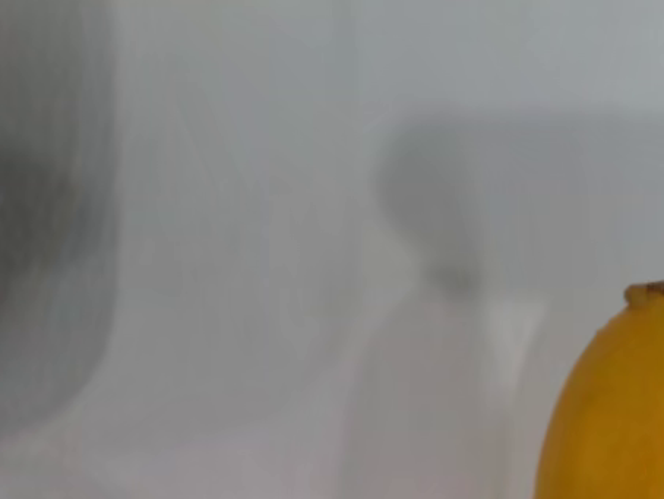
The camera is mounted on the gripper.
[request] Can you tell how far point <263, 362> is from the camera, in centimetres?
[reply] 28.1
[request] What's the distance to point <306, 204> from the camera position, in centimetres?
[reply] 28.4
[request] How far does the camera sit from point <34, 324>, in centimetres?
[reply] 28.2
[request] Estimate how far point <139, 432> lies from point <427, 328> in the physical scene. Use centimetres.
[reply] 9.6
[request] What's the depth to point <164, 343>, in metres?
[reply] 0.281
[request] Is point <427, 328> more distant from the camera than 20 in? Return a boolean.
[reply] false
